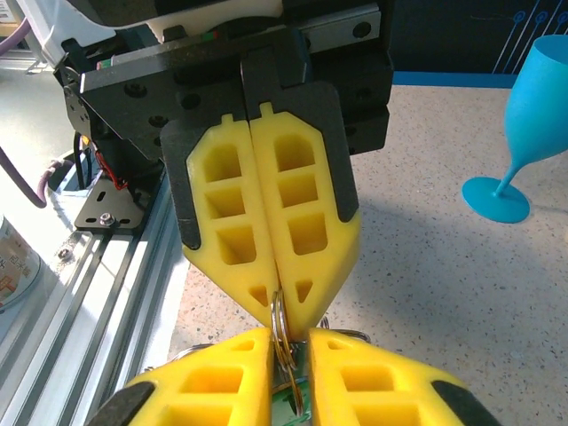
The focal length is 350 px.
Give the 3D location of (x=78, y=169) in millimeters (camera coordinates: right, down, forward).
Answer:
(-239, -54, 398)

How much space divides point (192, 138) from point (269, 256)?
0.041 meters

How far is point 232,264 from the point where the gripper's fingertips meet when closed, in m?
0.027

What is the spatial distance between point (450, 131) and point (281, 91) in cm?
46.8

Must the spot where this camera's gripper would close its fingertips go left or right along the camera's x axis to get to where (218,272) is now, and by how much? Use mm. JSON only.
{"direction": "left", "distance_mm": 20}

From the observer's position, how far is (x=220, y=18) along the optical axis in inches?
4.35

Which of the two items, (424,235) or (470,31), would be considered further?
(470,31)

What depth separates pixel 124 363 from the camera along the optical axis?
0.271m

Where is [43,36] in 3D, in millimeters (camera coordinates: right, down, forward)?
(-200, -149, 284)

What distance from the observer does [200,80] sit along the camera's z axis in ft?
0.359

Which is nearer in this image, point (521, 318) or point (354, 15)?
point (354, 15)

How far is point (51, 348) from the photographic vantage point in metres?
0.273

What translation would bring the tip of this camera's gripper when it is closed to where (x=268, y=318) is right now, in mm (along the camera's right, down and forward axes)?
(-6, -6, 3)

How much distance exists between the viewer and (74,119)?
1.087ft

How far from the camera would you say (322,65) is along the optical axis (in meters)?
0.126

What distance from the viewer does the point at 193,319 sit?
0.293 meters

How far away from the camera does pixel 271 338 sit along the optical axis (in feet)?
0.287

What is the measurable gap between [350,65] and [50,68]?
68.1cm

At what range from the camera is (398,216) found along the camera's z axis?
379 mm

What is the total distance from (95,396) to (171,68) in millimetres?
254

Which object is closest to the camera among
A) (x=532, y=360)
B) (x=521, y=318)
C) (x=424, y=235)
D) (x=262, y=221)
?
(x=262, y=221)

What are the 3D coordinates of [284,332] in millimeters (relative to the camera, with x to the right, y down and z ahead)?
(0, 31, 92)

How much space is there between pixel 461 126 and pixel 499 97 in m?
0.132

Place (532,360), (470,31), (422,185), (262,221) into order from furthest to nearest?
1. (470,31)
2. (422,185)
3. (532,360)
4. (262,221)

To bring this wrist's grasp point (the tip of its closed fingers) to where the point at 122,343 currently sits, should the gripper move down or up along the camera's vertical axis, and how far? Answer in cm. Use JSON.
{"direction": "down", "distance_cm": 6.9}

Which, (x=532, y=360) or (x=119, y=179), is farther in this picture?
(x=119, y=179)

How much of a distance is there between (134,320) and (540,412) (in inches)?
12.73
